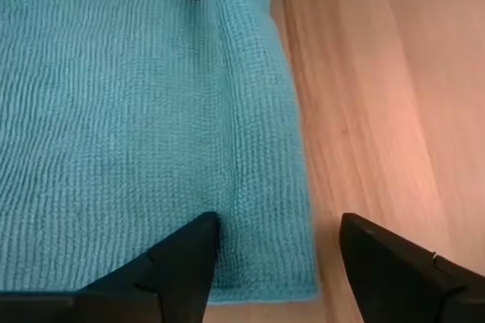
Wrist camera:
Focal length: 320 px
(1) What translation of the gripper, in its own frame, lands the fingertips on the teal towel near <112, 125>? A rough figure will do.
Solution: left by 6 centimeters, then up by 3 centimeters, then forward by 2 centimeters
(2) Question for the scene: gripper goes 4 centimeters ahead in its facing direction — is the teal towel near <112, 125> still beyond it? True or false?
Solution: false
